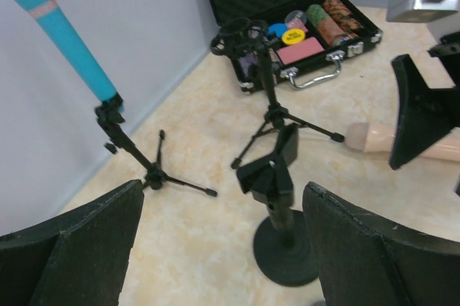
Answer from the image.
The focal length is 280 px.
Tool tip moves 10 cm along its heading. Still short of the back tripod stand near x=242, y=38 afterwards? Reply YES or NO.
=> YES
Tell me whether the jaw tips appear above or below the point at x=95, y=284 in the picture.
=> Above
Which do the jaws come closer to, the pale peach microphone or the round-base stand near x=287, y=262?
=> The round-base stand
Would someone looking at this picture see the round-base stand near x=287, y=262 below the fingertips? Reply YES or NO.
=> YES
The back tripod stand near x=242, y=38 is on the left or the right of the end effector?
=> Right
